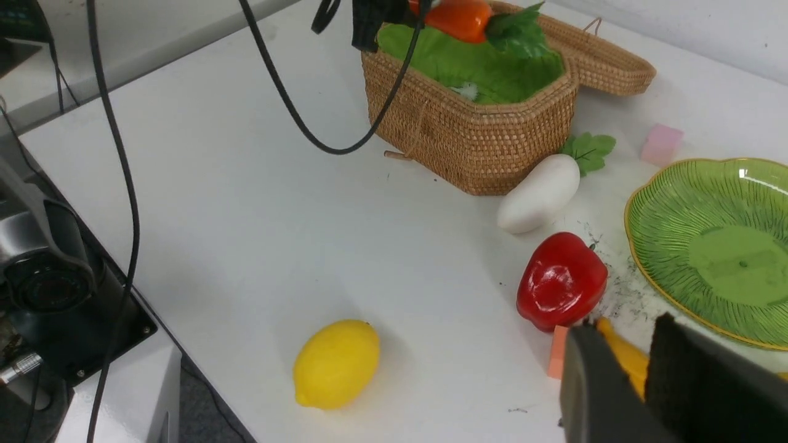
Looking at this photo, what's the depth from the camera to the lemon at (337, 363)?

19.0 inches.

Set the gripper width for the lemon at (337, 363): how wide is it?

3.0 inches.

